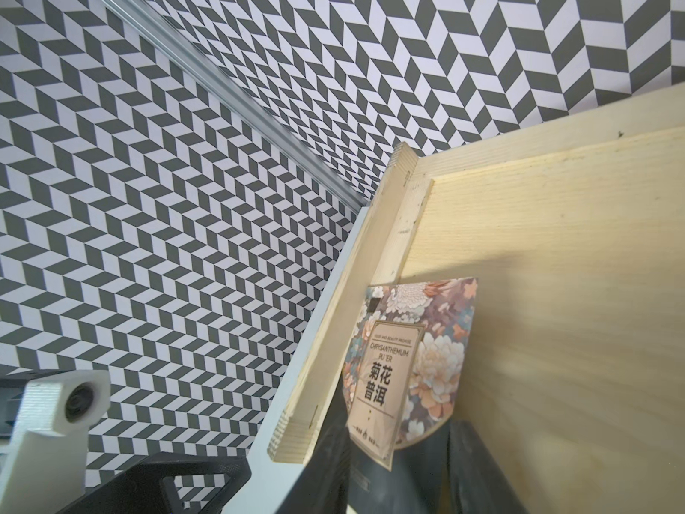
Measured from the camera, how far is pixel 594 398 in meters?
0.077

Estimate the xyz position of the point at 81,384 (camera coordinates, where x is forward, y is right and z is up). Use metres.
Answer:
(0.207, -0.168, -0.078)

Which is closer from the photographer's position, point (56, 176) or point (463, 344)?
point (463, 344)

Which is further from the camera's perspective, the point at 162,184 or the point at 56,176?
the point at 162,184

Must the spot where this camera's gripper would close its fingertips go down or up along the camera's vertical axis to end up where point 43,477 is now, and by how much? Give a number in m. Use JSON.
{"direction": "down", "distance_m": 0.063}

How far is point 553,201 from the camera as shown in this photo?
0.381 feet

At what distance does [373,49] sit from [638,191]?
0.314 metres

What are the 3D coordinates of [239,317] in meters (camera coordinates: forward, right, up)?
(0.618, -0.206, -0.119)

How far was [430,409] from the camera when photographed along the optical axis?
0.091m

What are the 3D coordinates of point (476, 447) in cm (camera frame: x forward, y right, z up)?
(6.9, 3.5, -4.6)

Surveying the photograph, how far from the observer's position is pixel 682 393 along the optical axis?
6.4 cm

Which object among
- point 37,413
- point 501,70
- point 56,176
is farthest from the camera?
point 56,176

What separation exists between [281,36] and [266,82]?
0.112m

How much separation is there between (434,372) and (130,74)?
0.602m

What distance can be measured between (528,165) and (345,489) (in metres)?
0.149

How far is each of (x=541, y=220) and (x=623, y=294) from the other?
1.67 inches

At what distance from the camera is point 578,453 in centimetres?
7.4

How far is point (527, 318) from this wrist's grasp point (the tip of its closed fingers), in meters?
0.068

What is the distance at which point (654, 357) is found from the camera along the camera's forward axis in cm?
7.1

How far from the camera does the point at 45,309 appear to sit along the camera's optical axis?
0.461 meters

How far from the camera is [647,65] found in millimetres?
203

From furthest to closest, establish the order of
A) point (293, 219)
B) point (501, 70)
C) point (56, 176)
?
point (293, 219) > point (56, 176) > point (501, 70)

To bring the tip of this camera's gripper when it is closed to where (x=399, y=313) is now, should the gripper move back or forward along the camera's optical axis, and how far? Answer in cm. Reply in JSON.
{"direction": "forward", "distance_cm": 3.1}

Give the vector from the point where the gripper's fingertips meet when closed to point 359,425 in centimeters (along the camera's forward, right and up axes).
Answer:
(1.7, -0.5, -0.7)

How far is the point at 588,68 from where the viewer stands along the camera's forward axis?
0.745 feet

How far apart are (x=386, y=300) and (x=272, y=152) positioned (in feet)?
1.822
